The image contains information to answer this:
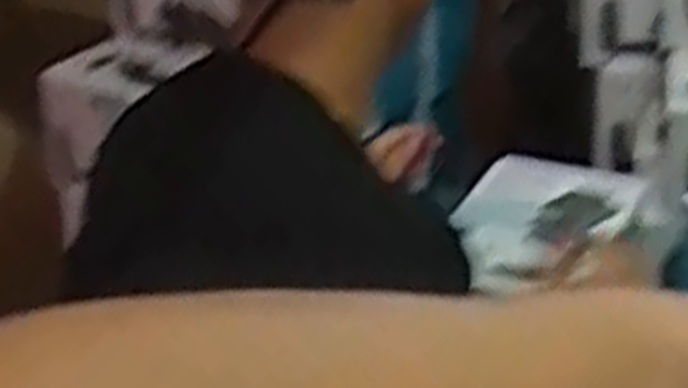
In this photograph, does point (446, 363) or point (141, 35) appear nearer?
point (446, 363)

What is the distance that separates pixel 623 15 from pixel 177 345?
126.5 cm

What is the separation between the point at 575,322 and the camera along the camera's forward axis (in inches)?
13.37

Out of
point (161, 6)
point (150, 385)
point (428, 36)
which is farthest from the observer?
point (428, 36)

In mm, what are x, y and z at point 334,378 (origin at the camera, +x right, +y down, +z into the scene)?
(-2, 44, 318)

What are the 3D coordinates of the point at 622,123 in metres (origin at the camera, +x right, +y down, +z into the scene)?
(0.321, -0.082, 1.518)

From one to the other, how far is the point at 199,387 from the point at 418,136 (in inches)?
42.01

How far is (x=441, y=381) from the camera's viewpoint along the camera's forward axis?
32.8cm

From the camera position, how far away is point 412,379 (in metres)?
0.326

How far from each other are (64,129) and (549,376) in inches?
49.09

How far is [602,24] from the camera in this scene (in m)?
1.498

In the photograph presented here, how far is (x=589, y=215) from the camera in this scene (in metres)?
1.217

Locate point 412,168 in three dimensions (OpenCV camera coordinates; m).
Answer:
(0.073, -0.027, 1.392)

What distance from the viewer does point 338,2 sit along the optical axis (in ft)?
3.026

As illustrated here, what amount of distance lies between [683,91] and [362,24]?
439 mm

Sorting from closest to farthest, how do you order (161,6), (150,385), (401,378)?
(150,385), (401,378), (161,6)

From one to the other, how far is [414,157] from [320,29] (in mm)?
466

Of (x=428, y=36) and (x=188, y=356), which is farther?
(x=428, y=36)

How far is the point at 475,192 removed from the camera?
1267mm

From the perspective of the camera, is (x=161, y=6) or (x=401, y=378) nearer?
(x=401, y=378)

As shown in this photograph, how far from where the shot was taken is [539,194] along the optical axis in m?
1.255

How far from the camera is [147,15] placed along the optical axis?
5.036 ft
